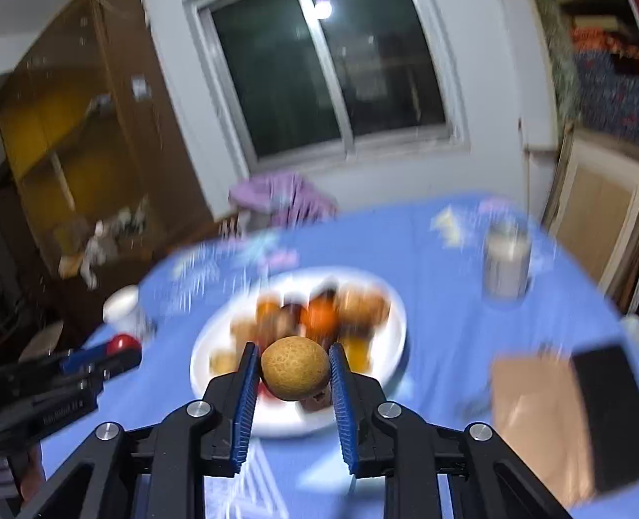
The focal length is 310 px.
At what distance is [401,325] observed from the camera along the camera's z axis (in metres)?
0.315

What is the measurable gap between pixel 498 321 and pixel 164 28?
6.021 feet

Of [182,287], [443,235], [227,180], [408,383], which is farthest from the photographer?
[227,180]

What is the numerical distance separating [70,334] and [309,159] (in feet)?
5.742

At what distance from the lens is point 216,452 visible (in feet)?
0.203

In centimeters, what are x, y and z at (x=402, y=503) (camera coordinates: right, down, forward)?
(1.8, 4.8, 4.5)

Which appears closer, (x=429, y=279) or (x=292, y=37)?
(x=429, y=279)

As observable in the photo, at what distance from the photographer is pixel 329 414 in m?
0.240

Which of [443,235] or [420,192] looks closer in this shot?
[443,235]

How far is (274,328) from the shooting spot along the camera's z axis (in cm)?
35.0

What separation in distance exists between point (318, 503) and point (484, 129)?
4.986 ft

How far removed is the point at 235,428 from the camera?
0.233 feet

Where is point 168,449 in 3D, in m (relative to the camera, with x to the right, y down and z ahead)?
(-0.035, 0.044, 0.055)

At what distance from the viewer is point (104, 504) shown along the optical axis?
35mm

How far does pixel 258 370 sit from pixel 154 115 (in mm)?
1512

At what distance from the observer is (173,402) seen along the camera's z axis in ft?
1.070

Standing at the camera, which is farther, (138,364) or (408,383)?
(408,383)

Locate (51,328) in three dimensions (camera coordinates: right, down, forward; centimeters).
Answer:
(-171.8, 42.4, 137.4)

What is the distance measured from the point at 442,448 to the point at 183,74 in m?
1.728

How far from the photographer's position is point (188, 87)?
1.301 meters

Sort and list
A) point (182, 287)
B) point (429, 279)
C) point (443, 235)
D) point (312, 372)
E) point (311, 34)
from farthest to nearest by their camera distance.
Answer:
1. point (311, 34)
2. point (182, 287)
3. point (443, 235)
4. point (429, 279)
5. point (312, 372)

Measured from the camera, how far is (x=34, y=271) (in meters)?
1.369

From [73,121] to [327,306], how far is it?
159.6cm
